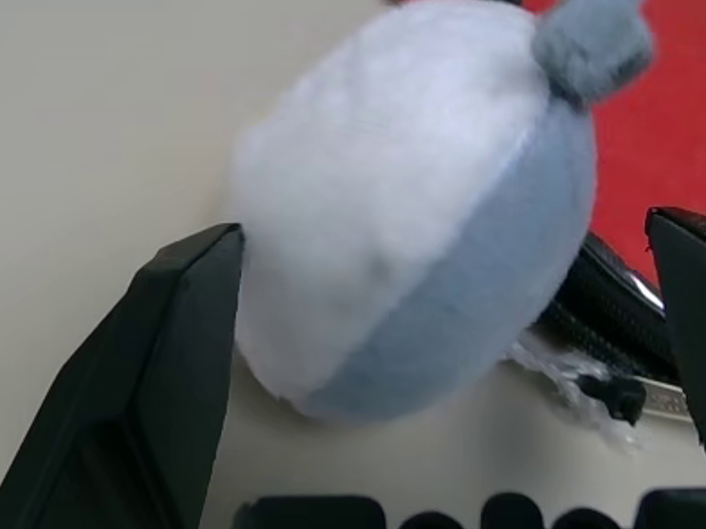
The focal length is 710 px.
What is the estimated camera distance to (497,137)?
0.358 ft

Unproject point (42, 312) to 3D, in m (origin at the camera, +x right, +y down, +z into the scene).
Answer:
(-0.071, 0.011, 0.169)

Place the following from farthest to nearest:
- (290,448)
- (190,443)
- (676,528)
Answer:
(290,448) → (190,443) → (676,528)

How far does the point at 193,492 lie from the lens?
0.095m

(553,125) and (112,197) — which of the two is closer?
(553,125)

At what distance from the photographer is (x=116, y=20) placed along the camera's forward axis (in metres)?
0.209

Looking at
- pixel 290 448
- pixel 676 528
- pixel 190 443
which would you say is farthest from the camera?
pixel 290 448

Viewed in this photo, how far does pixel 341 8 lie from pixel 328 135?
0.368 feet

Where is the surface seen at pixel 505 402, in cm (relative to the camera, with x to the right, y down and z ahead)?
(3.5, 3.2, 16.5)

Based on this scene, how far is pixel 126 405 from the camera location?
0.079 meters

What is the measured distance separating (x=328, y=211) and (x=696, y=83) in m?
0.135

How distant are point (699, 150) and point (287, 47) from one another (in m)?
0.121

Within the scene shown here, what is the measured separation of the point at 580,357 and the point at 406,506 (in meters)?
0.053

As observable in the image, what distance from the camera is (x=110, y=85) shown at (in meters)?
0.199

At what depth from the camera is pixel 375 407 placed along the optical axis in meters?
0.133

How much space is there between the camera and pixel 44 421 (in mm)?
78

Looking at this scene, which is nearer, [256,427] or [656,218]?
[656,218]

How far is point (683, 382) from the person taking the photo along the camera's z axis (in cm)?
10.6

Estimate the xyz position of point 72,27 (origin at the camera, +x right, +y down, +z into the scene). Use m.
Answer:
(-0.081, -0.069, 0.207)

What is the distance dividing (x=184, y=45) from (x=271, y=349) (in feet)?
0.373

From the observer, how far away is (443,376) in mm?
129

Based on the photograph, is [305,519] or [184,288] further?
[184,288]
